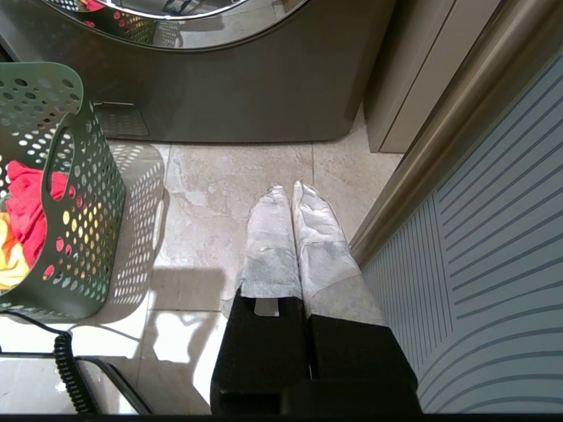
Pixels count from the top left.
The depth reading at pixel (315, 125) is 31.6 inches.
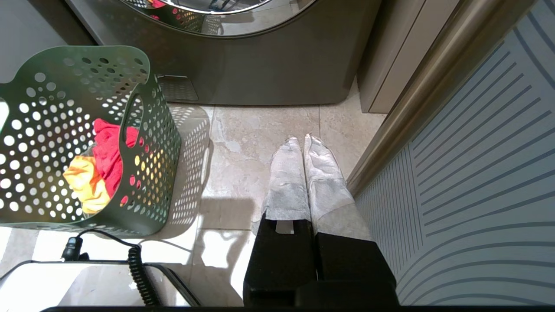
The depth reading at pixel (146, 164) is 22.4 inches.
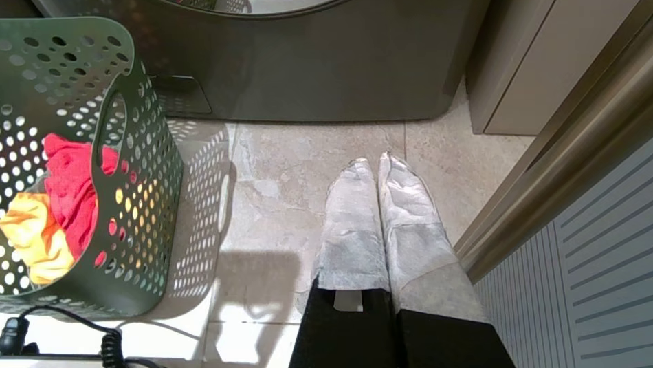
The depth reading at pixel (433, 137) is 32.8 inches.
